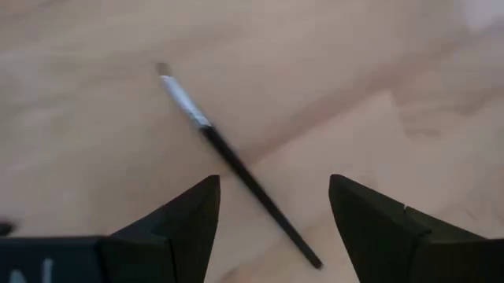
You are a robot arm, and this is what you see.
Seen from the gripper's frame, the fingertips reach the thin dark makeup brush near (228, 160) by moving two centimetres to the left, zero centimetres up and three centimetres forward.
